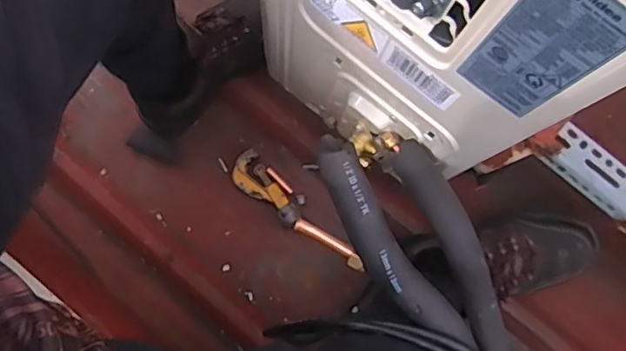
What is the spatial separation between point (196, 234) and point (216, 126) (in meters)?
0.170

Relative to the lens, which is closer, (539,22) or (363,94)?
(539,22)

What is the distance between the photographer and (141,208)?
2.869 feet

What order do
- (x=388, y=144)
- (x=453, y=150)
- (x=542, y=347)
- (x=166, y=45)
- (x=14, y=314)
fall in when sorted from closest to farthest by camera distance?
1. (x=14, y=314)
2. (x=453, y=150)
3. (x=388, y=144)
4. (x=166, y=45)
5. (x=542, y=347)

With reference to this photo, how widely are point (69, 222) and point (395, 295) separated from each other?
1.840 ft

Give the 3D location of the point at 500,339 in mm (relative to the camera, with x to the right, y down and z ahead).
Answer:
(191, 167, 588)

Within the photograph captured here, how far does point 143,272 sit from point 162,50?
342 mm

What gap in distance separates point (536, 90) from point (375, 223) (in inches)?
9.01

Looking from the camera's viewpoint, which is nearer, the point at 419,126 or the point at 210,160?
the point at 419,126

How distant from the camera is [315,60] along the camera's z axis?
0.578 meters

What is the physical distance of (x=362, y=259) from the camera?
558 mm

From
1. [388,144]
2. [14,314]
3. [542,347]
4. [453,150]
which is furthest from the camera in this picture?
[542,347]

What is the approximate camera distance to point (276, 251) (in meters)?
0.874

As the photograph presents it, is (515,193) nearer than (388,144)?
No

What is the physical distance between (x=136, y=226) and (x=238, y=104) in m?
0.242

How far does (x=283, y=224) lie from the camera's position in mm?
875

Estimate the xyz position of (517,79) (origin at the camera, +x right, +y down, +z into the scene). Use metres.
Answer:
(0.125, -0.058, 0.352)

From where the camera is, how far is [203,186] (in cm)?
89.1

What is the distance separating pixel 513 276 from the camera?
2.436 ft

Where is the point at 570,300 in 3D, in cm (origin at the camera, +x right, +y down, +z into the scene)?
(38.8, 18.8, 87.0)

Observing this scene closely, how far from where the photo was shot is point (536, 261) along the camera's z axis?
30.04 inches

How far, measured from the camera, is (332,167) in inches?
20.90

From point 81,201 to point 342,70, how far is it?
0.535 m
